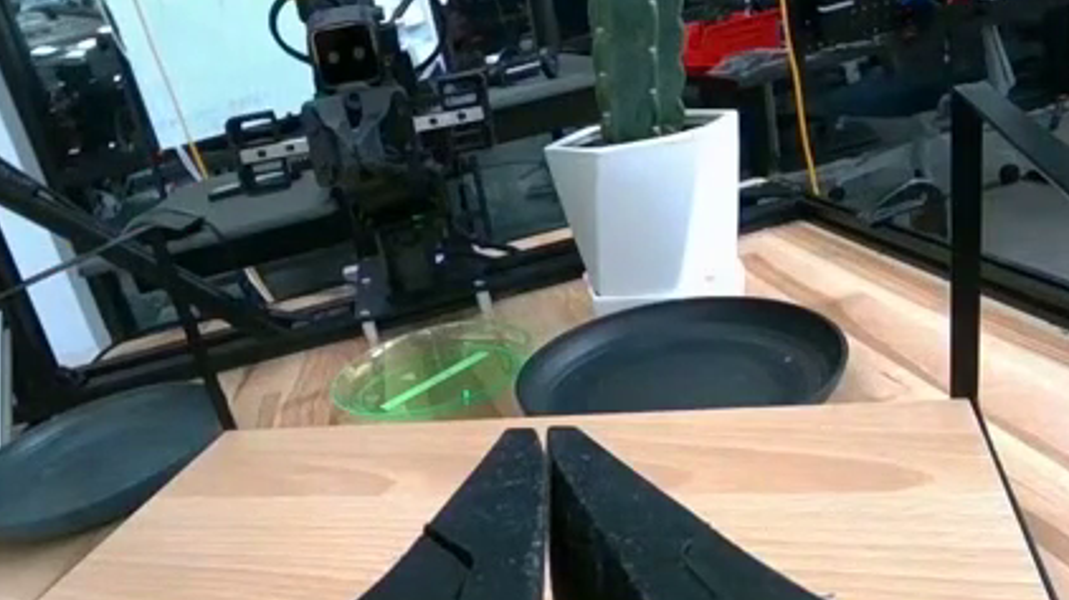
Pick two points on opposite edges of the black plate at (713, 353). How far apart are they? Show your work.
Actual size ≈ 19.4 cm
Edges: (531, 361), (845, 347)
Size in pixels = √((845 - 531)² + (361 - 347)²) = 314 px
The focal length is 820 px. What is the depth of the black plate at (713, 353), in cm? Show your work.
Depth = focal length × actual size / size in pixels = 820 × 19.4 / 314 = 50.7 cm
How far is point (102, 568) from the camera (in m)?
0.39
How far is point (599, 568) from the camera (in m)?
0.07
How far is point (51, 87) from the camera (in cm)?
350.4
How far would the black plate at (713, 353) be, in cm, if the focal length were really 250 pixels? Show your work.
Depth = focal length × actual size / size in pixels = 250 × 19.4 / 314 = 15.4 cm
